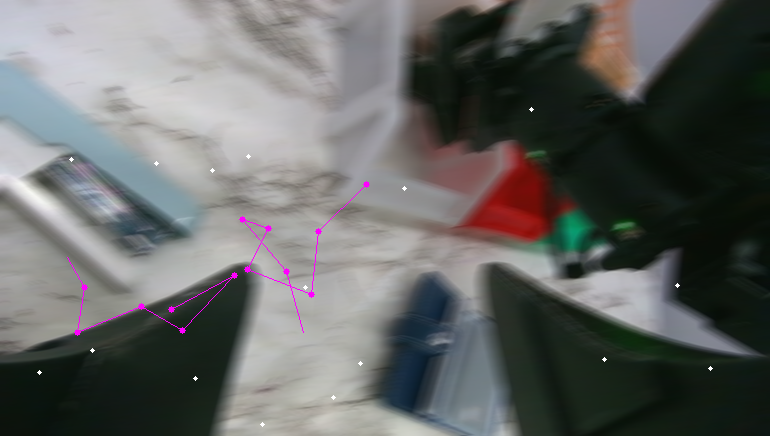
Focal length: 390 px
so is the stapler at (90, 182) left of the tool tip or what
Yes
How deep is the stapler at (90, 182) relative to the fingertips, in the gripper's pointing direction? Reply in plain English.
The gripper's remaining advance to be level with the stapler at (90, 182) is 4.4cm.
